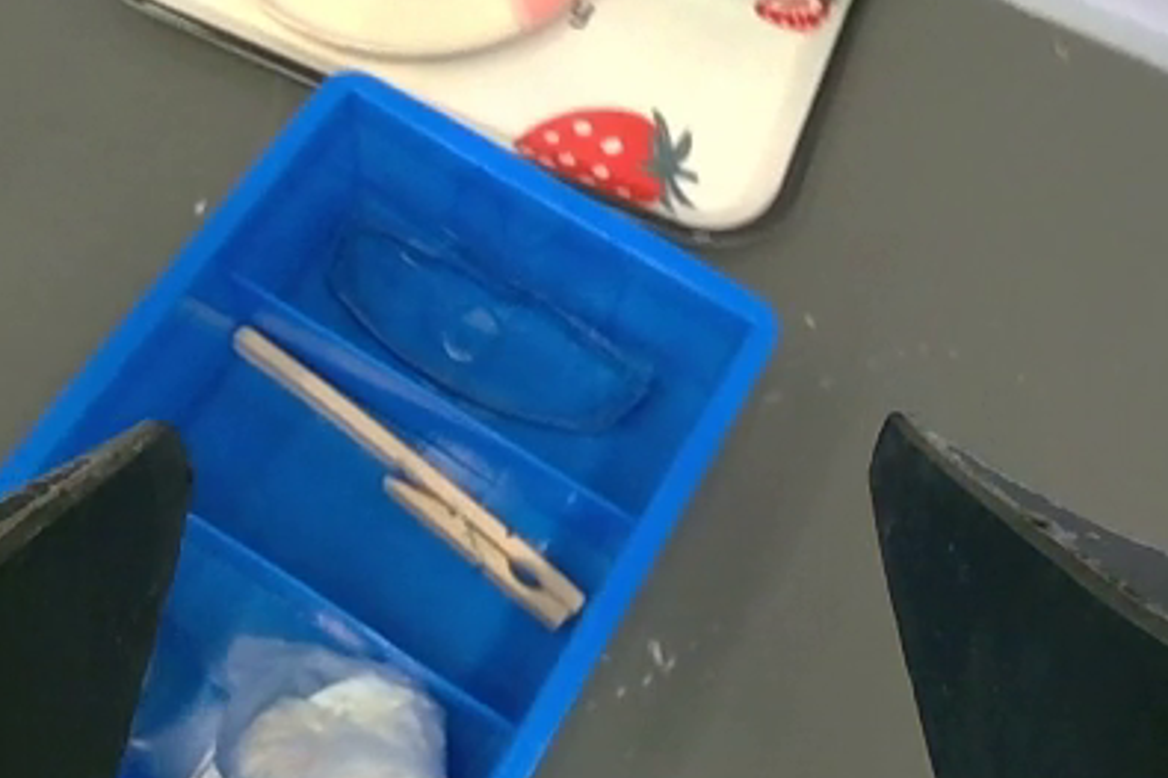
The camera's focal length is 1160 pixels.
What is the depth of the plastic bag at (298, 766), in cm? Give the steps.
Physical size ≈ 7.7 cm
Edge pixels: (220, 770), (444, 760)
Size in the image = √((444 − 220)² + (770 − 760)²) = 224 px
Distance from the camera = focal length × physical size / size in the image = 1160 × 7.7 / 224 = 39.9 cm
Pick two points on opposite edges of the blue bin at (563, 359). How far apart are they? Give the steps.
Physical size ≈ 19.8 cm
Edge pixels: (74, 380), (591, 674)
Size in the image = √((591 − 74)² + (674 − 380)²) = 595 px
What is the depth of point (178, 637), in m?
0.437
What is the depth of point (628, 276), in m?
0.451
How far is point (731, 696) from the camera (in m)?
0.454
